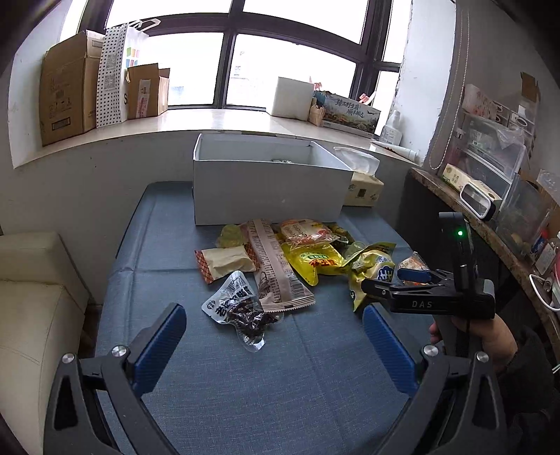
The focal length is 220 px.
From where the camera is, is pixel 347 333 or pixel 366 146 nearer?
pixel 347 333

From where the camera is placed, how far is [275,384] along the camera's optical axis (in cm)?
18.8

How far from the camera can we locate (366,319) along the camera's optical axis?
104 millimetres

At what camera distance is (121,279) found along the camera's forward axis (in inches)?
9.56

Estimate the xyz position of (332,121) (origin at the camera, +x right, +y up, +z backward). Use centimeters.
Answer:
(23.6, 50.9, -78.4)

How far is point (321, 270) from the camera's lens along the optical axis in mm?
307

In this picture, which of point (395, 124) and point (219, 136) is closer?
point (219, 136)

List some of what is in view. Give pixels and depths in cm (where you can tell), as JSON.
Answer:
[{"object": "clear dark-fruit packet", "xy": [238, 307]}, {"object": "white cardboard box", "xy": [270, 192], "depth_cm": 36.1}, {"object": "long brown wrapper", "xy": [273, 269], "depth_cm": 28.0}]

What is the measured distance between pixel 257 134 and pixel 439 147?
710mm

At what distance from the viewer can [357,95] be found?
92.5 centimetres

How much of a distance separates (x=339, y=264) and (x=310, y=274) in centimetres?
5.4

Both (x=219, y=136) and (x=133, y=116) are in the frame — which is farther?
(x=133, y=116)

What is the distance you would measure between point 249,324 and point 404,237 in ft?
3.18

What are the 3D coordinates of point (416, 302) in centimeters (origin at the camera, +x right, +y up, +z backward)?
(14.0, -5.9, -17.6)

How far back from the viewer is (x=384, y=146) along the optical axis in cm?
74.1

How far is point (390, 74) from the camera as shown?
735mm

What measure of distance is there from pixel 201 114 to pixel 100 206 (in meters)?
0.46

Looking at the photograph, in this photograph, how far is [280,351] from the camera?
0.22 meters
